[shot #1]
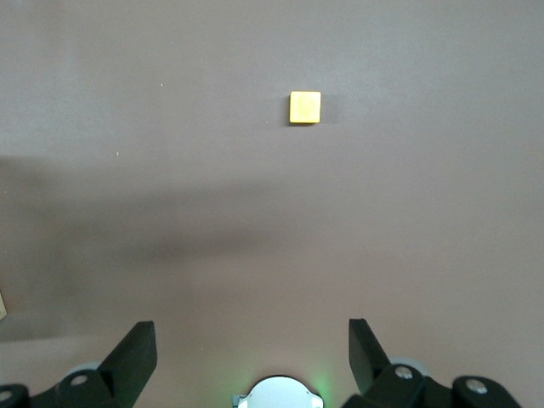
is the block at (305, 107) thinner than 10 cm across Yep.
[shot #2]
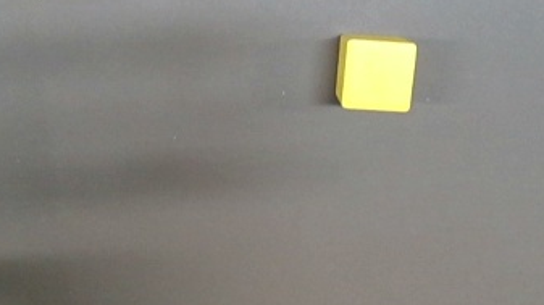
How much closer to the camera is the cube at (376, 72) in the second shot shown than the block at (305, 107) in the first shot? 10.6 cm.
